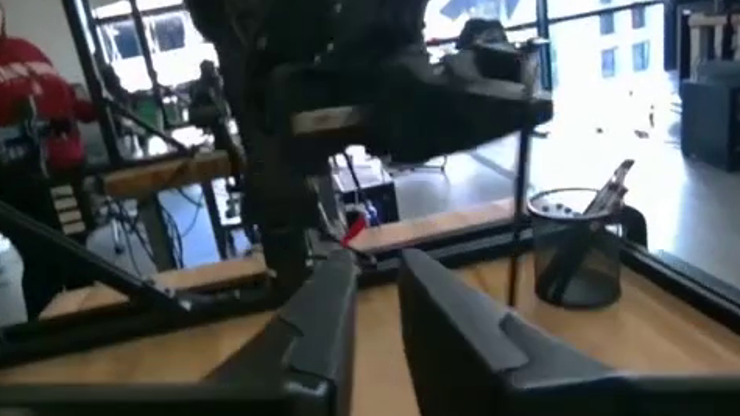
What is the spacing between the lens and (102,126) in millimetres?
1645

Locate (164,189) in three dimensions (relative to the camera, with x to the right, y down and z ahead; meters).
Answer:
(-0.645, -0.059, 1.546)

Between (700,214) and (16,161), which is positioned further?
(700,214)

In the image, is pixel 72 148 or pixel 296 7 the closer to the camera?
pixel 296 7

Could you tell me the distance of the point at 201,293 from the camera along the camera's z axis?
2.022 ft

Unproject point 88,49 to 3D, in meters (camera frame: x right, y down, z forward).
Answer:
(-0.928, -0.522, 1.582)

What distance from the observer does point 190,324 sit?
587mm

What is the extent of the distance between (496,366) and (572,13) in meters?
4.802

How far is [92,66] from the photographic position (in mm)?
1596

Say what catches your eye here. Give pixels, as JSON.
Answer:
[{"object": "black mesh cup", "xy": [574, 250]}]

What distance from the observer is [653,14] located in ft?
13.661

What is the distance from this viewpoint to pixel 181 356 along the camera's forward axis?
535mm

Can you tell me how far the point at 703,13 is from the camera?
10.856 ft

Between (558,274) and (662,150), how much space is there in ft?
11.683

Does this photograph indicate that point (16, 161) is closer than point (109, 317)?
No

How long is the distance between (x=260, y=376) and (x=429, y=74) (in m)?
0.233

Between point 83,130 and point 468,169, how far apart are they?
2.643 meters

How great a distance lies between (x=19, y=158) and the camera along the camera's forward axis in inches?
58.41
